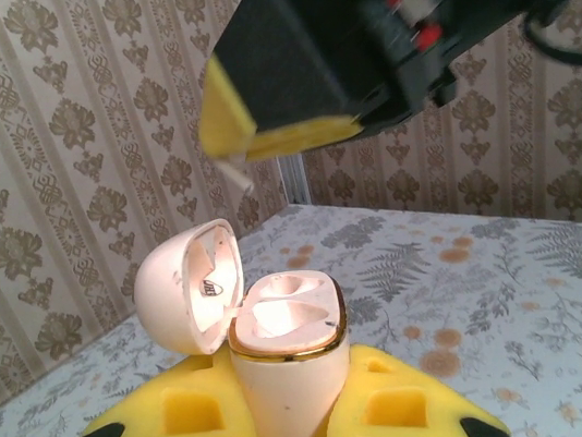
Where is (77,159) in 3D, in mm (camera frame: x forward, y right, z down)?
(615, -313, -87)

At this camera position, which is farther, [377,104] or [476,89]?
[476,89]

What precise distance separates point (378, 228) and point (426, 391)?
688 millimetres

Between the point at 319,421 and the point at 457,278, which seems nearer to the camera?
the point at 319,421

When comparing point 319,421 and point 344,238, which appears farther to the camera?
point 344,238

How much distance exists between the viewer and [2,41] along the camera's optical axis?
52.9 cm

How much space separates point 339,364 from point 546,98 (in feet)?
2.304

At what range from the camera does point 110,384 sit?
517 millimetres

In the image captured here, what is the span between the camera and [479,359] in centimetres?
42.8

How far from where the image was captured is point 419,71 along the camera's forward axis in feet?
0.435

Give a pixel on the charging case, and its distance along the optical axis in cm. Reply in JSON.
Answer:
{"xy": [282, 330], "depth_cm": 7.7}

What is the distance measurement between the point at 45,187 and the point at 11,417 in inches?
11.54

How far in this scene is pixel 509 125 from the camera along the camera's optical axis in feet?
2.225

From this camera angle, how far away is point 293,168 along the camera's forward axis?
0.966 meters

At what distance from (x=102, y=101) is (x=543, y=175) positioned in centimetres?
70.0

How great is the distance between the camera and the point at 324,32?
0.145 meters

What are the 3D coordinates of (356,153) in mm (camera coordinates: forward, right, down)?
(872, 135, -134)

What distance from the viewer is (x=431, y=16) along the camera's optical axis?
0.388ft
